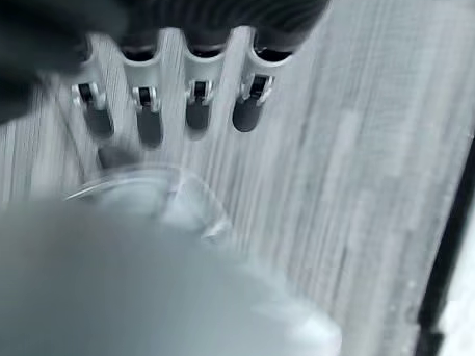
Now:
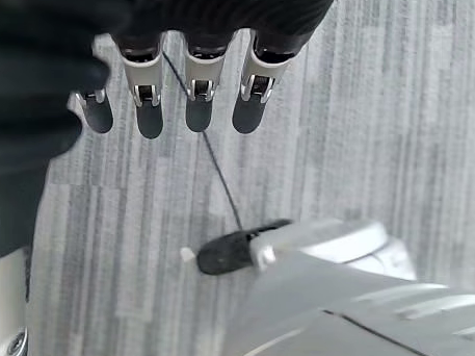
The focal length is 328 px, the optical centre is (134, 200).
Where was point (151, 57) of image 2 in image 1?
on the gripper
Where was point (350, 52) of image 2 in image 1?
hidden
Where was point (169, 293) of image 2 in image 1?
hidden
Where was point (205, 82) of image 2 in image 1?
on the gripper
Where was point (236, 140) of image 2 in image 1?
hidden
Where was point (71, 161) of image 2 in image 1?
out of view
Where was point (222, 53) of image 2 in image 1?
on the gripper
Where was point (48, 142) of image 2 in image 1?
on the gripper
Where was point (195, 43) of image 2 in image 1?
on the gripper
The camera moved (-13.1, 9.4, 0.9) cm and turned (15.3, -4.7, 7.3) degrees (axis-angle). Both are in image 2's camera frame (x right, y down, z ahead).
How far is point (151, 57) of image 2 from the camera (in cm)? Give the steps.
In image 1: it moves with the camera, so can't triangulate
Depth by eye ≈ 12.6 cm
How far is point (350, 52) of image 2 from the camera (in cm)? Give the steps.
In image 1: hidden, so can't triangulate
Depth by eye ≈ 56.1 cm
